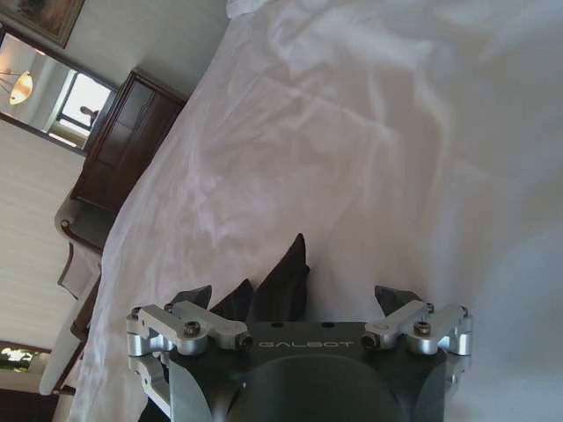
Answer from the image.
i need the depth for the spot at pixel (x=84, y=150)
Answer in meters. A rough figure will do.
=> Approximately 3.03 meters.
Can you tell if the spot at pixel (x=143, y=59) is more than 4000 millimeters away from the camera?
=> No
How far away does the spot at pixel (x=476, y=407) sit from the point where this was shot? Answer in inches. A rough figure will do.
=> Maybe 6 inches.
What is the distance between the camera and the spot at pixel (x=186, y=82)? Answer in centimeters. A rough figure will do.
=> It's 308 centimeters away.
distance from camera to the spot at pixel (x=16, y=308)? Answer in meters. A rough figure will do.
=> That's 3.52 meters.
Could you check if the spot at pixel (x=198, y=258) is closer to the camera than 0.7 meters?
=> Yes
